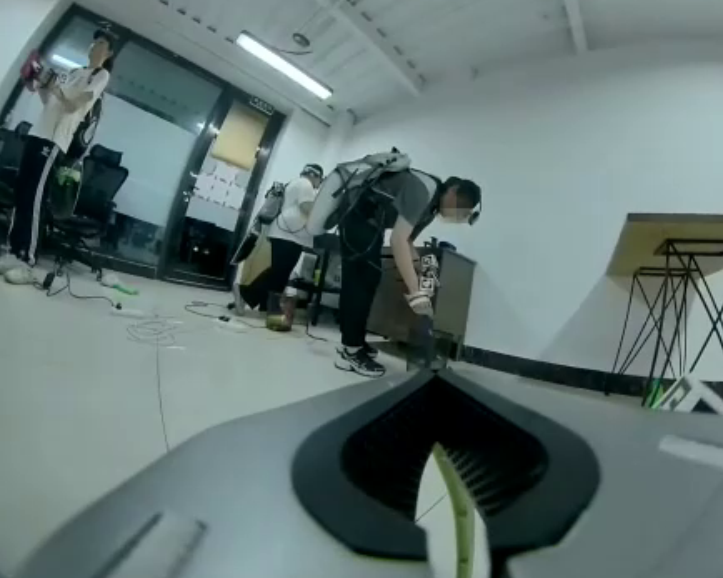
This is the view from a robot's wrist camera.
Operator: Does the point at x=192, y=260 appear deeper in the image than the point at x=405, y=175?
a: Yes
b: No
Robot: a
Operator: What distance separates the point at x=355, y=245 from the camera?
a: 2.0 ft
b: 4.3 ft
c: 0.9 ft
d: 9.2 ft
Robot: b
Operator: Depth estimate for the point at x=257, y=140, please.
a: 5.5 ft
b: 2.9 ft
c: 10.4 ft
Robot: c
